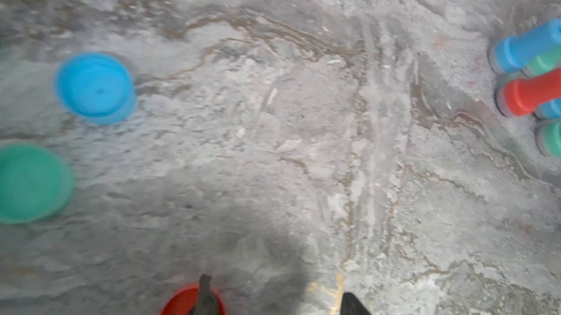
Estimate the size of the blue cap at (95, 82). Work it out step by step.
Physical size ≈ 2.6 cm
Edge pixels: (95, 53), (95, 123)
Apparent size = 123 - 53 = 70 px
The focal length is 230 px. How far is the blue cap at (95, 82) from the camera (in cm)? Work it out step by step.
Distance from the camera = focal length × physical size / apparent size = 230 × 2.6 / 70 = 8.5 cm
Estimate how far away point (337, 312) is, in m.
0.11
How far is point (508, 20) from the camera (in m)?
0.18
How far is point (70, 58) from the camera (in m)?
0.09
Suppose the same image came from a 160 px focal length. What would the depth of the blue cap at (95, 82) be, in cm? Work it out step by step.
Distance from the camera = focal length × physical size / apparent size = 160 × 2.6 / 70 = 5.9 cm
